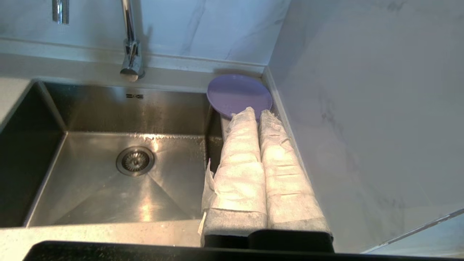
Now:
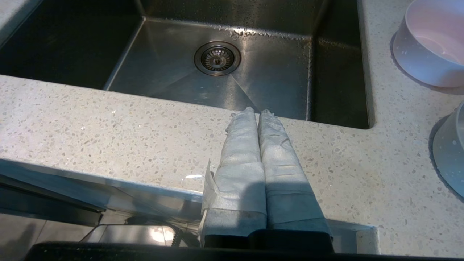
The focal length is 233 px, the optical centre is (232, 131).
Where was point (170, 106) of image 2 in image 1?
[114, 228]
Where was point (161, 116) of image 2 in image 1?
[109, 236]
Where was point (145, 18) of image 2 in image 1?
[67, 132]
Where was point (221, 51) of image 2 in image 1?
[138, 154]
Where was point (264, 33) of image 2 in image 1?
[170, 136]
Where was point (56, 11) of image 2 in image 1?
out of view
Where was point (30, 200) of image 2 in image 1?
out of view
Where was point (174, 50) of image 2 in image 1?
[97, 158]
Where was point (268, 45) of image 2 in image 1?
[174, 145]
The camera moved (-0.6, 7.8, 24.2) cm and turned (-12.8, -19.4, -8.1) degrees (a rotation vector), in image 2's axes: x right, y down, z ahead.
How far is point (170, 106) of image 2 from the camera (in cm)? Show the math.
Match in image 1: (114, 228)
Lens distortion: small
With the camera's turn undone = (114, 228) rotated by (12.8, 19.4, 8.1) degrees = (198, 155)
Shift in y = 155 − 106 = 49 px
Pixels from centre = 155 − 131 = 24 px
Depth = (focal length × move down − pixels from centre × move ahead) / shift = (233 × 7.8 − 24 × 24.2) / 49 = (1817.4 − 580.8) / 49 = 1236.6 / 49 = 25.2 cm
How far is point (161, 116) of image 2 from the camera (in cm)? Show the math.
Match in image 1: (109, 236)
Lens distortion: small
With the camera's turn undone = (109, 236) rotated by (12.8, 19.4, 8.1) degrees = (194, 160)
Shift in y = 160 − 116 = 44 px
Pixels from centre = 160 − 131 = 29 px
Depth = (focal length × move down − pixels from centre × move ahead) / shift = (233 × 7.8 − 29 × 24.2) / 44 = (1817.4 − 701.8) / 44 = 1115.6 / 44 = 25.4 cm
